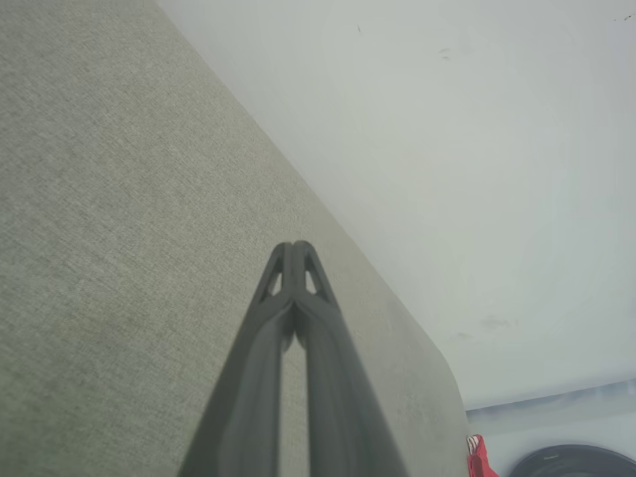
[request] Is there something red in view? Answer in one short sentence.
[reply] Yes, there is a red item near the bottom right corner.
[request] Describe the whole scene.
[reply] A grey gripper with its fingers together points over a wide, plain grey-beige textured surface. A white surface with a few faint marks fills the upper right. In the bottom right corner, part of a red item and a dark rounded object can be seen.
[request] What is the distance between the camera and the surface at column 246, row 178?
[reply] 31.2 centimetres
[request] Which is more close to camera, the surface at column 222, row 103 or the surface at column 83, row 329?
[reply] the surface at column 83, row 329
[request] The point at column 479, row 458 vs the surface at column 136, row 137: is the first one nearer the camera? Yes or no?
[reply] no
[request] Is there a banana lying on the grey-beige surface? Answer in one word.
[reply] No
